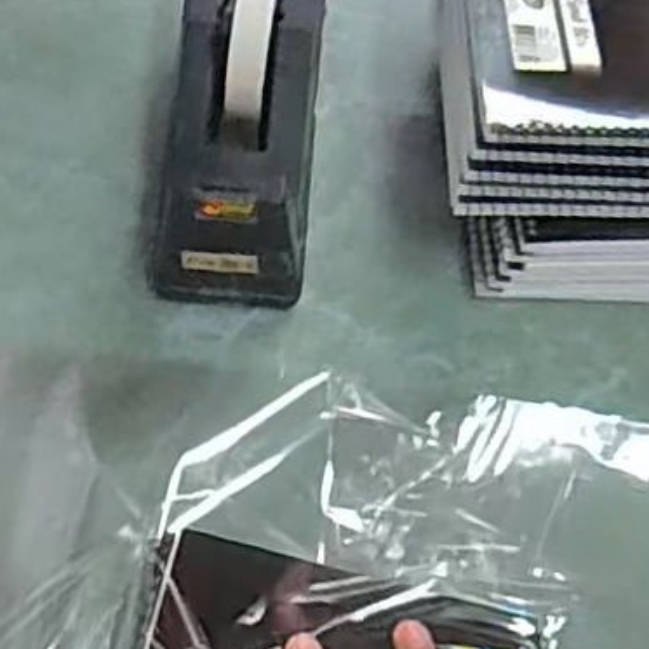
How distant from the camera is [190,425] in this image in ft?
1.722

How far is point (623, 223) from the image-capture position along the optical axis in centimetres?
52.8

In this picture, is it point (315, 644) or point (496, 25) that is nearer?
point (315, 644)

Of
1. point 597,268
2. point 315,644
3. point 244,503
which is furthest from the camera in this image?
point 597,268

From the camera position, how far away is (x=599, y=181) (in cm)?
50.6

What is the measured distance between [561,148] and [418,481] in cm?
17.1

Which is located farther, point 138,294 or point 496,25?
point 138,294

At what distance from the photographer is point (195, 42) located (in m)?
0.544

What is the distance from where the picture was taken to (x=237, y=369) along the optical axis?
1.789 feet

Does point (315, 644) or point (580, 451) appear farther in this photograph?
point (580, 451)

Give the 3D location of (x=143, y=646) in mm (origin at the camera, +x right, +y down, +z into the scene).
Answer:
(-72, 126, 418)

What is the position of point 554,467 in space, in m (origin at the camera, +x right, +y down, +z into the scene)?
(0.109, 0.068, 0.524)

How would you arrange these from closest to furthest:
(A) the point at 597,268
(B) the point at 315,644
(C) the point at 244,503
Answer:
(B) the point at 315,644 < (C) the point at 244,503 < (A) the point at 597,268

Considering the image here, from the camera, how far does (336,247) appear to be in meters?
0.586

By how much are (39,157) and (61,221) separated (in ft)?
0.169

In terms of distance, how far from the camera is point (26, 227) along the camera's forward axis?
58.3 cm

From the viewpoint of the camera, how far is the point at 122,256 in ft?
1.893

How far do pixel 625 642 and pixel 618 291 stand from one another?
0.175m

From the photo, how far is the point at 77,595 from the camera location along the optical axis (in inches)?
18.81

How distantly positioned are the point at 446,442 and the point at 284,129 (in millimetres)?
177

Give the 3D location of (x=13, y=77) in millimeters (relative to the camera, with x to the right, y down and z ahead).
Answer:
(-198, -157, 644)

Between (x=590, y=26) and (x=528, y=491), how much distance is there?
0.226 metres

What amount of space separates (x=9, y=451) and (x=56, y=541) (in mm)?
54
